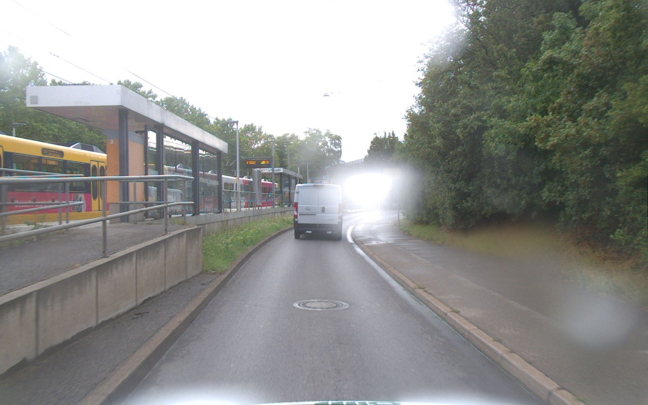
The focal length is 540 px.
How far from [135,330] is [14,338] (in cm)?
169

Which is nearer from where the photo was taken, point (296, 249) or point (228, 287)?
point (228, 287)

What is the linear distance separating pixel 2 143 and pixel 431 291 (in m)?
14.4

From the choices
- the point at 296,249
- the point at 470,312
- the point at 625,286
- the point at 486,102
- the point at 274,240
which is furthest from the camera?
the point at 274,240

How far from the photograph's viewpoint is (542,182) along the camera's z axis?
1390 cm

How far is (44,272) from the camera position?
5.42 metres

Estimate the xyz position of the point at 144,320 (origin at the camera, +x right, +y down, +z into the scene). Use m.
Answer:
(-2.17, 1.36, 6.38)

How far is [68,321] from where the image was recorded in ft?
16.7

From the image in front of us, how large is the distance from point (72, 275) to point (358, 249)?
13.5 meters

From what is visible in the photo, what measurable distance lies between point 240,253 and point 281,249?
379cm

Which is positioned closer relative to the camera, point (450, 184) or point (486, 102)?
point (486, 102)

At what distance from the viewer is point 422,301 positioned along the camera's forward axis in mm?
8803

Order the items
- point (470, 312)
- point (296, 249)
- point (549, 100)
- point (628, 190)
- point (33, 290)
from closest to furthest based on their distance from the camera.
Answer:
point (33, 290) < point (470, 312) < point (628, 190) < point (549, 100) < point (296, 249)

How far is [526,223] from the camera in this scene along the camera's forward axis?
1669 centimetres

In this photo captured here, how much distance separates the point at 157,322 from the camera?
6.25 meters

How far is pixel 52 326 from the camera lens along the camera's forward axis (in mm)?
4790

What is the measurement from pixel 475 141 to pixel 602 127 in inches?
245

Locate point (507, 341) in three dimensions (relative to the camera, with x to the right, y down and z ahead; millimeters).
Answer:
(1847, 1403, 5638)

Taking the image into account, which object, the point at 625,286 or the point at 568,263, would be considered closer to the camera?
the point at 625,286

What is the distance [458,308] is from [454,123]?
10.9m

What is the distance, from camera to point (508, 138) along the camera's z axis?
42.6ft

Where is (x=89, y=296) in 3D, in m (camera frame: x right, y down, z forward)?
(-2.46, 0.95, 5.58)

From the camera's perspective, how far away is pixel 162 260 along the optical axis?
7.96m
